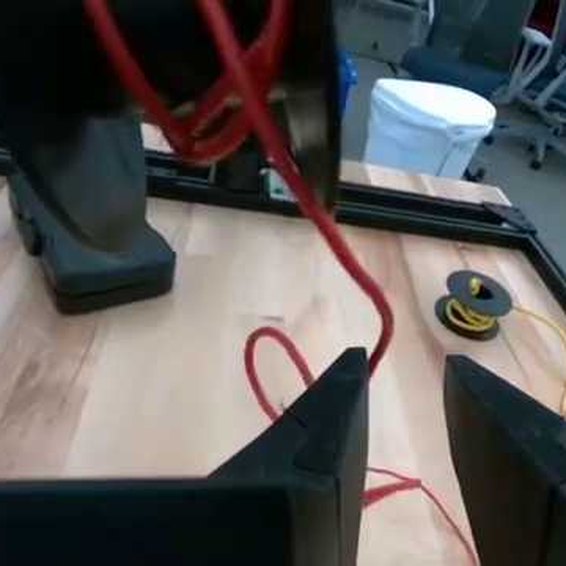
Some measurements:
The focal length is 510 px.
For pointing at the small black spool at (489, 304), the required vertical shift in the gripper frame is down.
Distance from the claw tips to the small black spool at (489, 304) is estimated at 39.0 cm.
